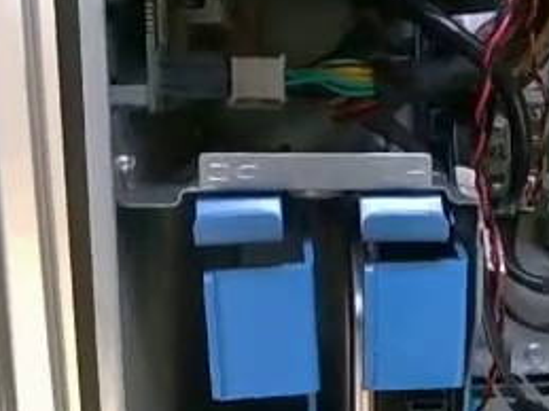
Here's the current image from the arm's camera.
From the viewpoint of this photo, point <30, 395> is 328 millimeters away.
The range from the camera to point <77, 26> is 144 millimeters.
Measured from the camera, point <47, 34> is 313 millimeters away.
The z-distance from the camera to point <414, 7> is 232 millimeters.
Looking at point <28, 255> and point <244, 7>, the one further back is point <28, 255>.
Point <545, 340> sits 317 millimeters from the camera.
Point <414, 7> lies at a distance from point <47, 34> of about 143 millimeters.
